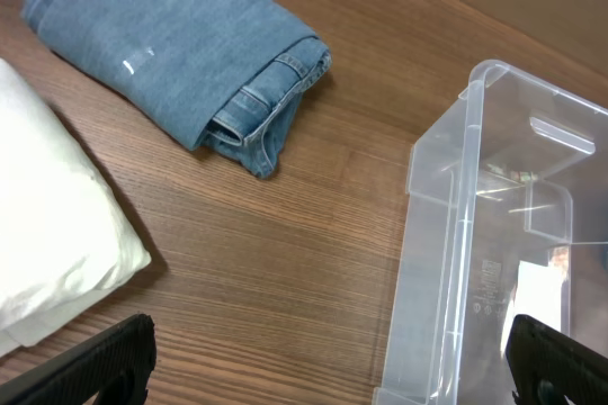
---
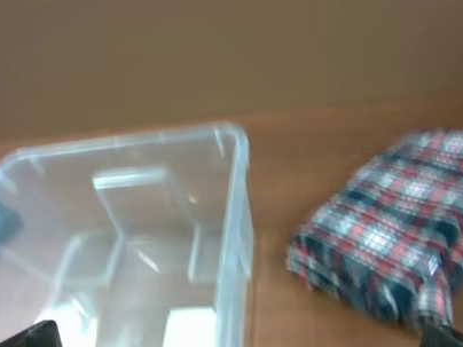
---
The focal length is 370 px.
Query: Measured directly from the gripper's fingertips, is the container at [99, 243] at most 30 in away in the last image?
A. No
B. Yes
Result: B
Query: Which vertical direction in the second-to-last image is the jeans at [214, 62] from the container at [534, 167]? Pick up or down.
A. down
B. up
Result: B
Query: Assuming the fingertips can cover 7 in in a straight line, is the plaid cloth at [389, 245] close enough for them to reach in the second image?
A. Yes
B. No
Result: B
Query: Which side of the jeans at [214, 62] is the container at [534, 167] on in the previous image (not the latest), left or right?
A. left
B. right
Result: B
